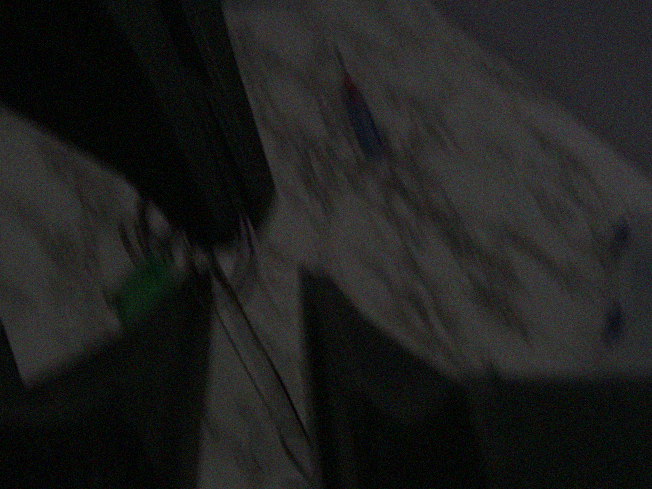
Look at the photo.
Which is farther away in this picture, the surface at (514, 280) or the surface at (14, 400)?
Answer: The surface at (514, 280) is the more distant one.
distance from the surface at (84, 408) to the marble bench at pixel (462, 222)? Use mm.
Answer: About 545 millimeters, straight-line.
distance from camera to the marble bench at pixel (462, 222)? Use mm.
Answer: Maybe 578 millimeters.
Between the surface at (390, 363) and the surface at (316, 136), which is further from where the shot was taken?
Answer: The more distant is the surface at (316, 136).
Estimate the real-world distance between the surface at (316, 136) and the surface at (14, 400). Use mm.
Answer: I'd say 556 millimeters.
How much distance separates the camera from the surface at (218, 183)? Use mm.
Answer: It's about 110 millimeters away.
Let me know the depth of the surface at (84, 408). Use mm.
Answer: I'd estimate 59 millimeters.
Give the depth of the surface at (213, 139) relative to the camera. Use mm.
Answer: About 109 millimeters.
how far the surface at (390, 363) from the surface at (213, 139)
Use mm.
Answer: Somewhere around 55 millimeters.
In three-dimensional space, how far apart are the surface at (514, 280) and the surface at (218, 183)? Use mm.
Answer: Straight line: 481 millimeters.
